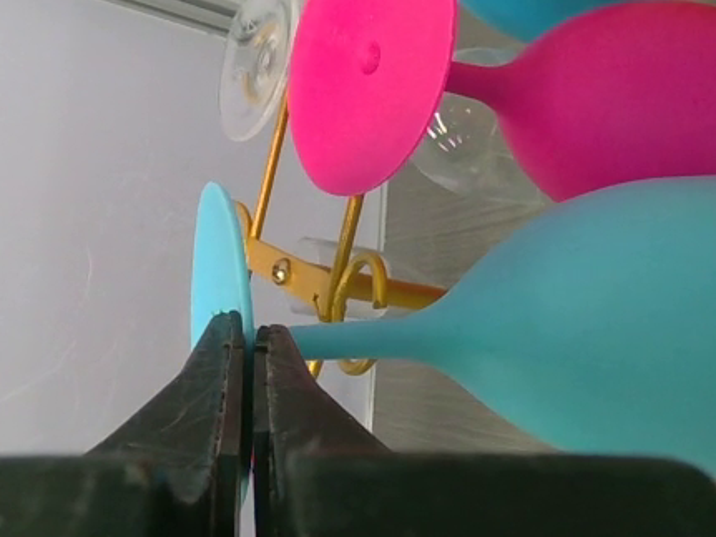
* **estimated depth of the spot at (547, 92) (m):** 0.225
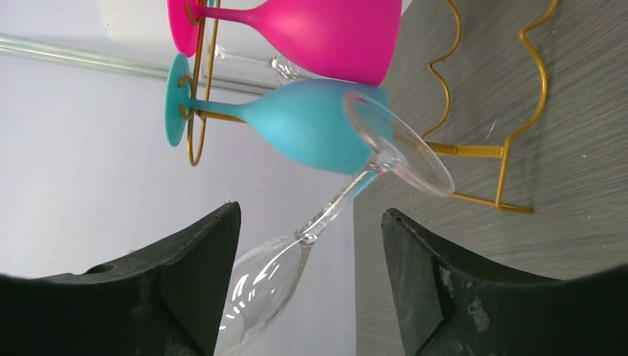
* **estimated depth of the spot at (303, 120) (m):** 0.250
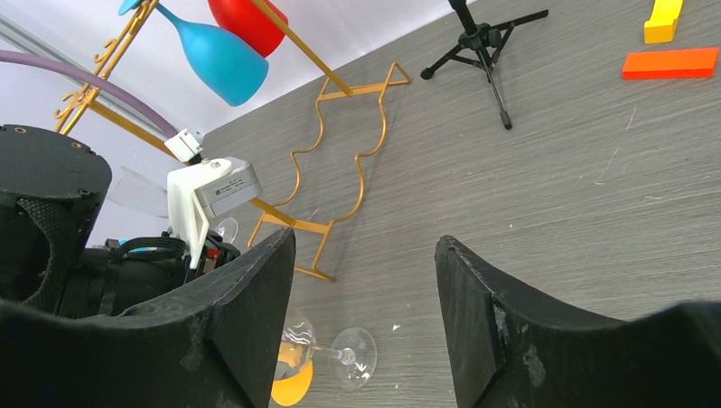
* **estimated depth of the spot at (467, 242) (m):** 0.442
